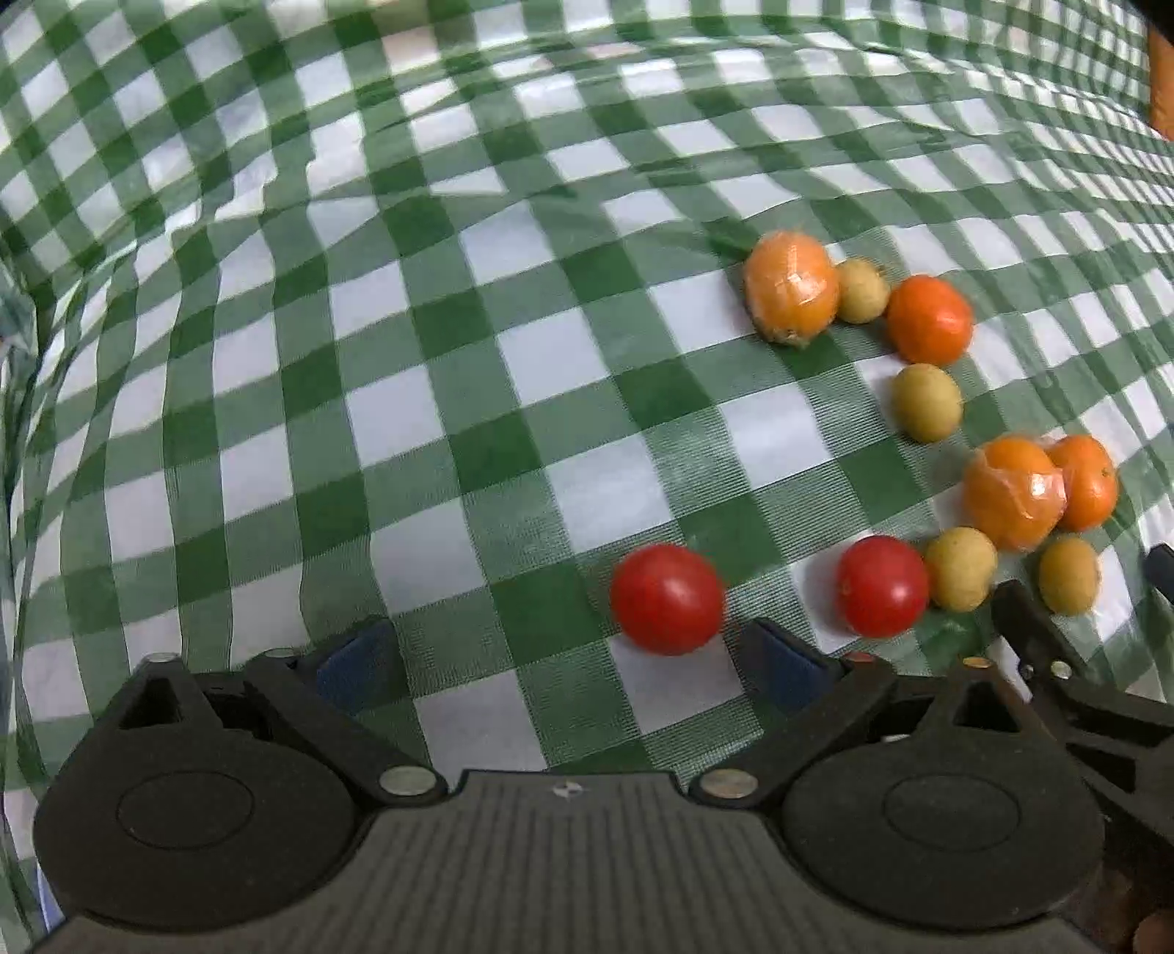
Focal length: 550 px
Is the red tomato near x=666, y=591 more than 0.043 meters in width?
no
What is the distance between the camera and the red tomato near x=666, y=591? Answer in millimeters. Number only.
136
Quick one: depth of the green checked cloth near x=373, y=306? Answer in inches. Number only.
8.1
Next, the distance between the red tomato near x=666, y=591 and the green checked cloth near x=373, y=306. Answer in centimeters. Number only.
16.2
